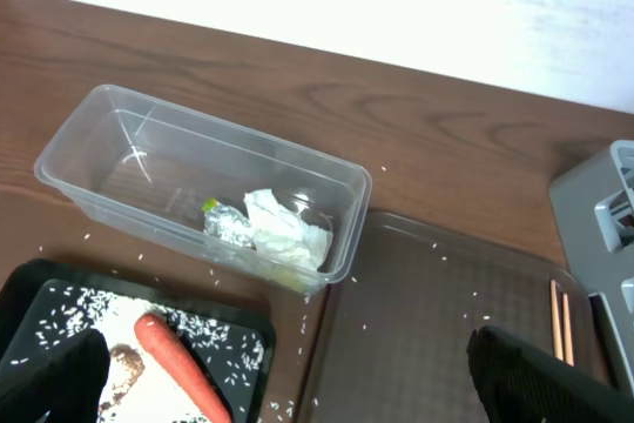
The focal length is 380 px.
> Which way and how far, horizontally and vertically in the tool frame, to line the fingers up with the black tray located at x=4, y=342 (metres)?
0.283 m left, 0.208 m down
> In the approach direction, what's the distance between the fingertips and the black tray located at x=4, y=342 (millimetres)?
206 mm
